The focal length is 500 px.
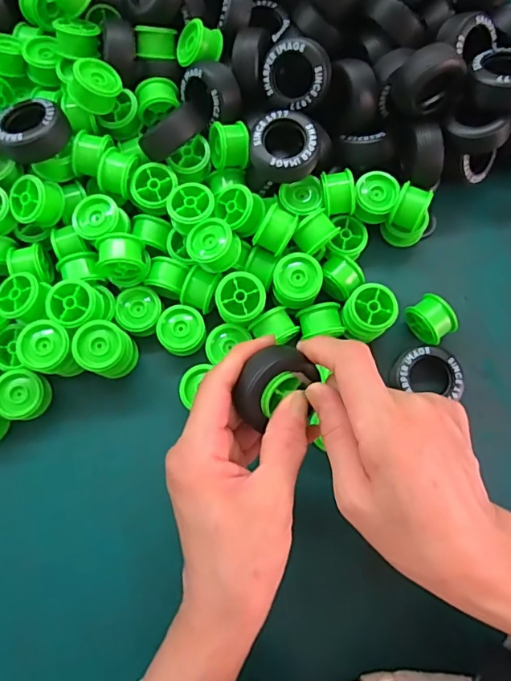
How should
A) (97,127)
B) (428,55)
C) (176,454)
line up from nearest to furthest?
(176,454)
(428,55)
(97,127)

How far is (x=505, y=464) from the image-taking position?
0.378 metres

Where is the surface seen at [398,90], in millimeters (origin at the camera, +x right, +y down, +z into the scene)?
(102, -179, 343)

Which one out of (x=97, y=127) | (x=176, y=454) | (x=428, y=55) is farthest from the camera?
(x=97, y=127)

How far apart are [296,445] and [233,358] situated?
5.8 cm

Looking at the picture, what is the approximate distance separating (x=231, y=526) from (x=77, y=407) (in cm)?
18.0

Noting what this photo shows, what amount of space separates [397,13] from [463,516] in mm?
330

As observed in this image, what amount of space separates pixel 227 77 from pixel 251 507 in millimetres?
292

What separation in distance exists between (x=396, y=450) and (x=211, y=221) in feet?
0.649

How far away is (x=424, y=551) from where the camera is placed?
238 mm

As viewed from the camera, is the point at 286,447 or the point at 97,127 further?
the point at 97,127

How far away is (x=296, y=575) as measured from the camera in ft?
1.172

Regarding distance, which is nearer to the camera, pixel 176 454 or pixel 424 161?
pixel 176 454

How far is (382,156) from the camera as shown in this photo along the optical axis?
1.244 ft

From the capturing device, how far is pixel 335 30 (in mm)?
354

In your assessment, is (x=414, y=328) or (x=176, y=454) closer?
(x=176, y=454)

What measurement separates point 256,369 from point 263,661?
0.200 m

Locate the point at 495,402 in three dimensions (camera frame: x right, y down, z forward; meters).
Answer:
(0.184, 0.047, 0.383)

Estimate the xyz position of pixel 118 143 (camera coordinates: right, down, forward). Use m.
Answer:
(-0.106, -0.154, 0.379)

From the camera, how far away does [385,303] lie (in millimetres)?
344

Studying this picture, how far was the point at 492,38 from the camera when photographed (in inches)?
14.08

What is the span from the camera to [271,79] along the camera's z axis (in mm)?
350

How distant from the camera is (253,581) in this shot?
9.70 inches
